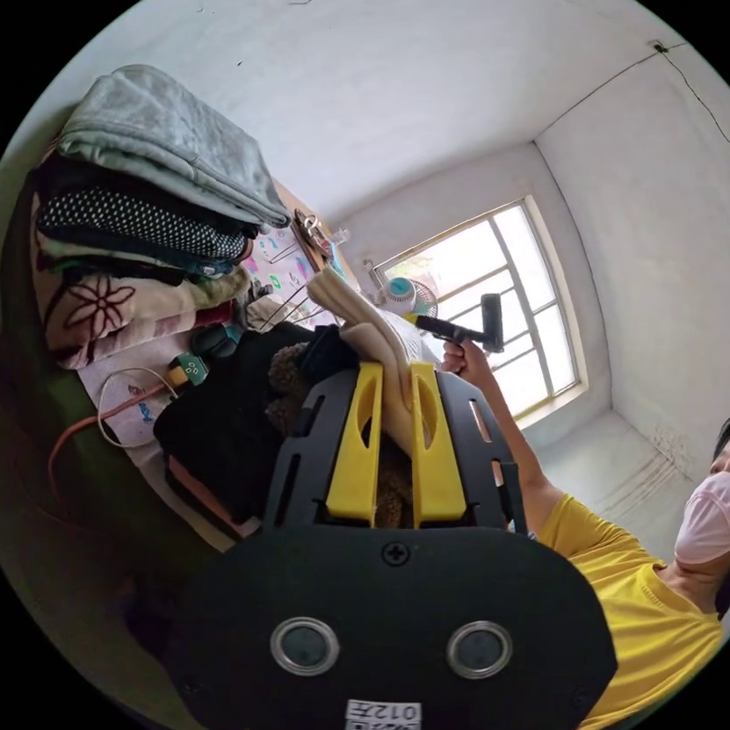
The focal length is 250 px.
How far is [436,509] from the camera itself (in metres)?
0.060

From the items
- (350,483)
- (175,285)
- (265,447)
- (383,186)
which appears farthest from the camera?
(383,186)

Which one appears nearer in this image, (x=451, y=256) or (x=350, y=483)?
(x=350, y=483)

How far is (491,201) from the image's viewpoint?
2.061m

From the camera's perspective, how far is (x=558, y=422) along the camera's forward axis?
2.696 metres

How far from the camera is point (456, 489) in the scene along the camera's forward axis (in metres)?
0.064

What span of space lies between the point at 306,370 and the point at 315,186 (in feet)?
5.621

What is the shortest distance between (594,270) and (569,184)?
3.377 feet

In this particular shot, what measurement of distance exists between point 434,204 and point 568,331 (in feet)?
7.486

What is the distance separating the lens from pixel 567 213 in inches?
74.44

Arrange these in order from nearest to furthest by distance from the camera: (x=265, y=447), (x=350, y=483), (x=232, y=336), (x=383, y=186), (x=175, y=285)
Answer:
1. (x=350, y=483)
2. (x=265, y=447)
3. (x=175, y=285)
4. (x=232, y=336)
5. (x=383, y=186)

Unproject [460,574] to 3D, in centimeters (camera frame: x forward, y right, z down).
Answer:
(4.0, 2.0, 4.6)

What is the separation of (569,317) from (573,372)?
2.671 ft

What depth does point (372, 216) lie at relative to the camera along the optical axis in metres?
2.294

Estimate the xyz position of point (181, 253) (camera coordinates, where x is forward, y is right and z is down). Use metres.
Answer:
(0.326, -0.311, -0.184)

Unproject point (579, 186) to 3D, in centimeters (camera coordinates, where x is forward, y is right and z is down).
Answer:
(149.4, 213.0, -185.9)

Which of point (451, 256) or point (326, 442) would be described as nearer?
point (326, 442)

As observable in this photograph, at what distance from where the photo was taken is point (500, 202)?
2044 mm

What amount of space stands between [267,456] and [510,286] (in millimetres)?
3021

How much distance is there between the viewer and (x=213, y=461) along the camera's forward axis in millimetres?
207

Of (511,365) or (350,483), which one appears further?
(511,365)

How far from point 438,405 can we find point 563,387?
3.806m

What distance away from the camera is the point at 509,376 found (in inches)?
110.31
